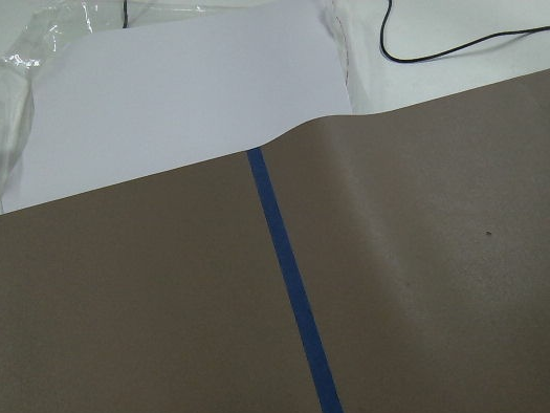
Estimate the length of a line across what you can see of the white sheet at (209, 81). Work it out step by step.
Actual span ≈ 33.0 cm
Edge pixels: (33, 128), (336, 48)
Apparent span = sqrt((336 - 33)^2 + (128 - 48)^2) = 313 px
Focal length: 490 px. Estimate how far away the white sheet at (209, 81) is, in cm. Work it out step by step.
Depth = focal length * actual span / apparent span = 490 * 33.0 / 313 = 51.7 cm
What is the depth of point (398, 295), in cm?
27.8
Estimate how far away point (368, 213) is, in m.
0.308
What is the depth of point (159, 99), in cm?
51.2
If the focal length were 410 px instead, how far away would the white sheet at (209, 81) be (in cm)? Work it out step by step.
Depth = focal length * actual span / apparent span = 410 * 33.0 / 313 = 43.2 cm
